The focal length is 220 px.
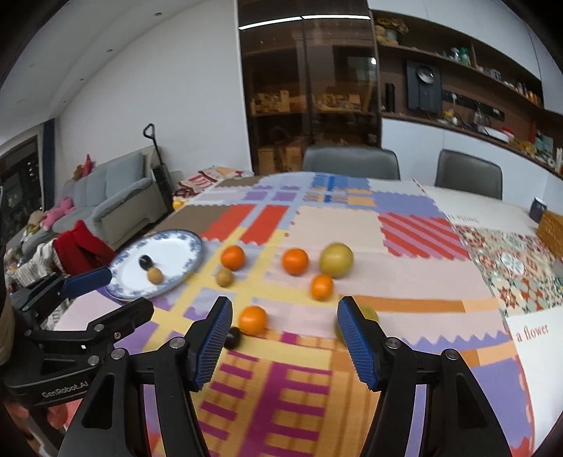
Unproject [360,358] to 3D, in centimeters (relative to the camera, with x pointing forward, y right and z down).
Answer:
(7.7, 3.2, 4.8)

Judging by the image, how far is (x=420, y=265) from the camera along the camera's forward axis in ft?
1.02

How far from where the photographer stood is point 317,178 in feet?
2.36

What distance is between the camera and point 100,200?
2.00 metres

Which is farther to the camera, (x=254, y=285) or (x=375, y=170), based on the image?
(x=375, y=170)

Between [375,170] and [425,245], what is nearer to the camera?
[425,245]

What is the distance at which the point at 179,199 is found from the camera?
1376 millimetres

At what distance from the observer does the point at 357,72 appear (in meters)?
0.98

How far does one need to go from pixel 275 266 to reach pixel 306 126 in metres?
1.15

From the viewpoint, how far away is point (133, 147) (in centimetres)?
186.2

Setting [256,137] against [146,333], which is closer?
[146,333]

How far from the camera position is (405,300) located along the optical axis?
259 mm

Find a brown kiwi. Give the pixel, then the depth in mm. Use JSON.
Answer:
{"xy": [224, 277], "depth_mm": 302}

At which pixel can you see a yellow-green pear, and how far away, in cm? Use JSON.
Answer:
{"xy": [336, 260], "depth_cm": 28.8}

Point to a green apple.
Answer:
[369,313]

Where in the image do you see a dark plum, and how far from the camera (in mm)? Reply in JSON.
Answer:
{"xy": [232, 338], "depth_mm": 215}

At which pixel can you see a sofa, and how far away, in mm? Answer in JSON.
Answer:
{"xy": [113, 197], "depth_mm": 1407}

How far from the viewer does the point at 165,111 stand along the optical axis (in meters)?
1.58

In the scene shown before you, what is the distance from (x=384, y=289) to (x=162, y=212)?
2.37 m

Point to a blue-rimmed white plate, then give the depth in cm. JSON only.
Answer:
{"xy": [183, 243], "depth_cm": 41.3}

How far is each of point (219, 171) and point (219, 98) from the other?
0.64 metres

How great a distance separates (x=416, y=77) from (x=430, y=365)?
5.638 ft

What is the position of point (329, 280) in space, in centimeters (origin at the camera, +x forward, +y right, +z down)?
(27.2, 5.7, 4.9)
